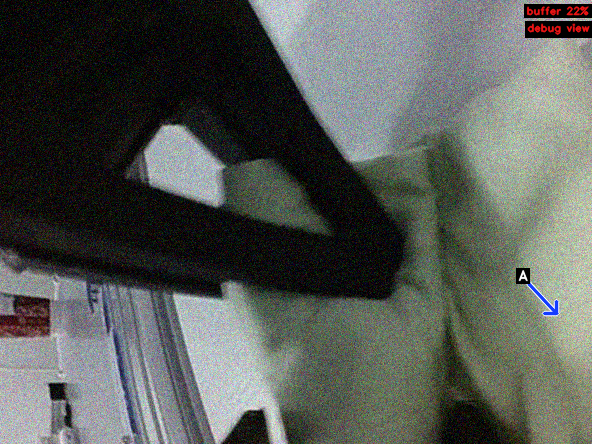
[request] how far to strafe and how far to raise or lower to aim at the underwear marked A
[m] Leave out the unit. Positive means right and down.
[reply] (0.034, -0.034)
